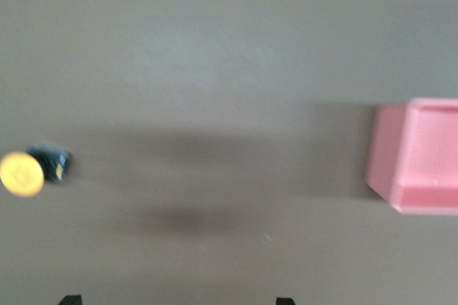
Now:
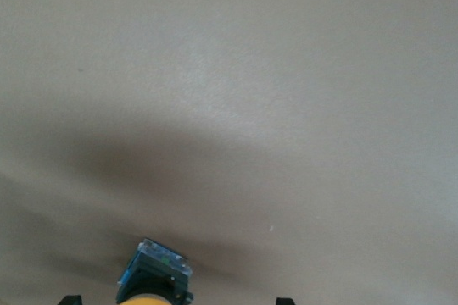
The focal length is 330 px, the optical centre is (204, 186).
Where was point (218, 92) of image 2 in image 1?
[54, 52]
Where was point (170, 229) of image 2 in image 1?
[55, 137]
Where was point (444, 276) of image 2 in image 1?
[232, 131]
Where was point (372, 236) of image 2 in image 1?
[175, 115]
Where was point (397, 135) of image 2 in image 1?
[167, 49]
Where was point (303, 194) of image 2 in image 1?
[123, 99]
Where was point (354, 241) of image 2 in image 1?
[164, 121]
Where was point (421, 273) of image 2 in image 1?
[216, 132]
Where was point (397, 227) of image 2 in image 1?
[189, 106]
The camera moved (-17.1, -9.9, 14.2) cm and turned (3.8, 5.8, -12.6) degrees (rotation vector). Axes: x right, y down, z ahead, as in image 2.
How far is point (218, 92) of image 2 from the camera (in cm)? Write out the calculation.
Same point in image 1: (54, 52)
Lens distortion: small
Without the rotation = (54, 52) rotated by (-3.8, -5.8, 12.6) degrees = (49, 38)
Parallax in x = 49 − 218 = -169 px
Pixels from centre = 49 − 204 = -155 px
Depth = (focal length × move right − pixels from centre × move ahead) ÷ parallax = (330 × (-17.1) − (-155) × 14.2) ÷ (-169) = (-5643 − (-2201)) ÷ (-169) = -3442 ÷ (-169) = 20.4 cm
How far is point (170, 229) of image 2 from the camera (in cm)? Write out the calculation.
Same point in image 1: (55, 137)
Lens distortion: small
Without the rotation = (55, 137) rotated by (-3.8, -5.8, 12.6) degrees = (28, 121)
Parallax in x = 28 − 170 = -142 px
Pixels from centre = 28 − 204 = -176 px
Depth = (focal length × move right − pixels from centre × move ahead) ÷ parallax = (330 × (-17.1) − (-176) × 14.2) ÷ (-142) = (-5643 − (-2499.2)) ÷ (-142) = -3143.8 ÷ (-142) = 22.1 cm
